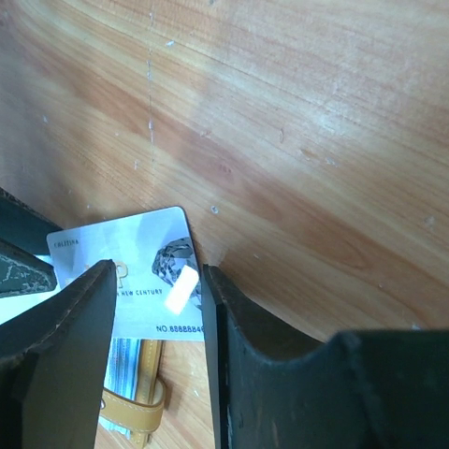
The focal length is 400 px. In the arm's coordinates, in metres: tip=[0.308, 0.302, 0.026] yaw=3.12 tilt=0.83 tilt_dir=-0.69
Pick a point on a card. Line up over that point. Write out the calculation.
Card: pixel (143, 240)
Spot straight below the gripper: (175, 260)
Error right in the image ≈ -0.017 m
Error up in the image ≈ 0.004 m
Image right, in the arm's axes = (cos(yaw), sin(yaw)) = (cos(3.12), sin(3.12)) = (-1.000, 0.022)
Image up, in the arm's axes = (-sin(yaw), cos(yaw)) = (-0.022, -1.000)
Move = error right × image right + error up × image up = -0.017 × (-1.000, 0.022) + 0.004 × (-0.022, -1.000) = (0.017, -0.004) m
Target = tip + move = (0.308, 0.302) + (0.017, -0.004) = (0.325, 0.298) m
Distance to move = √(0.017² + (-0.004)²) = 0.017 m
Lined up to begin with (within 0.02 m)? 0.017 < 0.02, so yes
